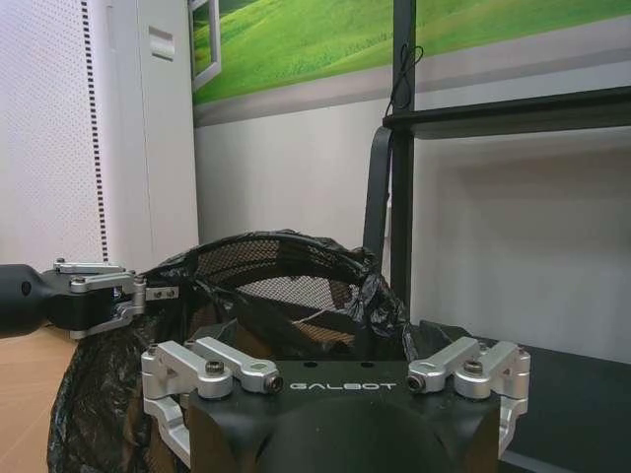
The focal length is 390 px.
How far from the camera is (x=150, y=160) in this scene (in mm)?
1026

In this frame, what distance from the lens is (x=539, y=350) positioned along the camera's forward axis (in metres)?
0.869

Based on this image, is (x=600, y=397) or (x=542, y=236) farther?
(x=542, y=236)

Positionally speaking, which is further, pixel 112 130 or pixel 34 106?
pixel 34 106

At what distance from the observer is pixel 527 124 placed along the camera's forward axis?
2.334ft

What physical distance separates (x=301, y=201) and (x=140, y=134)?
1.662 ft

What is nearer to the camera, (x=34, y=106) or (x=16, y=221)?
(x=34, y=106)

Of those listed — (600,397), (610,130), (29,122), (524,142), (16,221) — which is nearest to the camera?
(600,397)

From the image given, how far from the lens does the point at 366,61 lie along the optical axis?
1.060 m

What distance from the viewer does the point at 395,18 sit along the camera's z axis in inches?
33.88

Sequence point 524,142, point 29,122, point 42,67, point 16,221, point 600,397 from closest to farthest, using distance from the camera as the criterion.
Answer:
point 600,397
point 524,142
point 42,67
point 29,122
point 16,221

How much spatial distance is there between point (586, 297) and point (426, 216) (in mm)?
396

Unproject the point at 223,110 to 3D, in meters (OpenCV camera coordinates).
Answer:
(-0.315, -0.471, 1.404)

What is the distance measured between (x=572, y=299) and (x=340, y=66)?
2.770ft

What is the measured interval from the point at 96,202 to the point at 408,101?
2.592ft

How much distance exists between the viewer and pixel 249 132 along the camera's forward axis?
1341 mm

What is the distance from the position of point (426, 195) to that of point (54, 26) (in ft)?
3.397

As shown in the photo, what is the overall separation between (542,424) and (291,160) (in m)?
0.955

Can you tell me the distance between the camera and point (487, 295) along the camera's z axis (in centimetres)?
95.4

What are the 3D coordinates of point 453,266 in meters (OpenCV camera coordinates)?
(0.370, 0.069, 0.995)

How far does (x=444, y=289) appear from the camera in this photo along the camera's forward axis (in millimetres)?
1015

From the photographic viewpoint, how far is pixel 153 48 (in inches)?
39.69

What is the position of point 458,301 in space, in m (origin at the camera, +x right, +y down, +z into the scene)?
(0.386, 0.159, 0.996)
